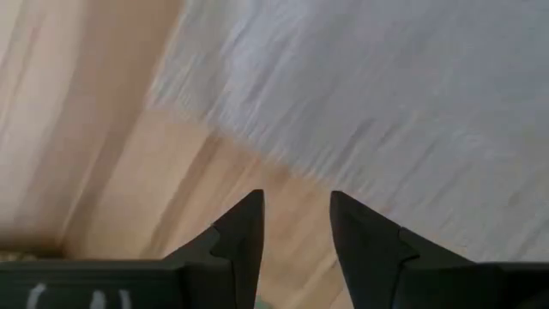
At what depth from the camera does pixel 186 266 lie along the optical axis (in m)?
0.03

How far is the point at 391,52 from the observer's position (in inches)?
6.16

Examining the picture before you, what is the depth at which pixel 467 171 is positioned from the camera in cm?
17.5

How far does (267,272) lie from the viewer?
0.20 meters

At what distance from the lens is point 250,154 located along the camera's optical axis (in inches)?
6.83

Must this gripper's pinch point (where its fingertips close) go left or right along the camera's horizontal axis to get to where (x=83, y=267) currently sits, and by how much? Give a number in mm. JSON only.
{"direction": "left", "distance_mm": 34}

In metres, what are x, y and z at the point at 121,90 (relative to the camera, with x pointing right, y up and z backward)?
(-0.093, 0.040, -0.165)

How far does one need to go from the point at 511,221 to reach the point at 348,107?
137 millimetres

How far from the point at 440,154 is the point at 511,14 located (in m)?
0.08

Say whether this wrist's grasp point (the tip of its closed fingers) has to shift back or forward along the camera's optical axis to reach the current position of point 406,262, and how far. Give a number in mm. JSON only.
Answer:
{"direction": "back", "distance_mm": 51}

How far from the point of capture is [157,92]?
0.17 metres

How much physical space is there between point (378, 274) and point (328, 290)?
0.15 meters

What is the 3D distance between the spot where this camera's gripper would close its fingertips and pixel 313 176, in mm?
69

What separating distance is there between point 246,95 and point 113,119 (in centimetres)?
8.4

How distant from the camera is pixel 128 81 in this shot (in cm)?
16.3

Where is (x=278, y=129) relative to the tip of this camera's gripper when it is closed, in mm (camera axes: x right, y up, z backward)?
(-9, 36, -60)

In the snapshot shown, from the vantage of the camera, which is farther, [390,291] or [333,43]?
[333,43]

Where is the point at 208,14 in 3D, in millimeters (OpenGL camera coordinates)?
(-38, 79, -153)

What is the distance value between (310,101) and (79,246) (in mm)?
187

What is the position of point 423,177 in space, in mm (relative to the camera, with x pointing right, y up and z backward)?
(94, -13, -176)

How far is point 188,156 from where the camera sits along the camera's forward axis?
0.17 m

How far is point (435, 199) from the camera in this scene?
180 mm

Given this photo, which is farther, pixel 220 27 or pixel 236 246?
pixel 220 27

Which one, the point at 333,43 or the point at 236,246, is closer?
the point at 236,246

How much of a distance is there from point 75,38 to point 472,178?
10.03 inches
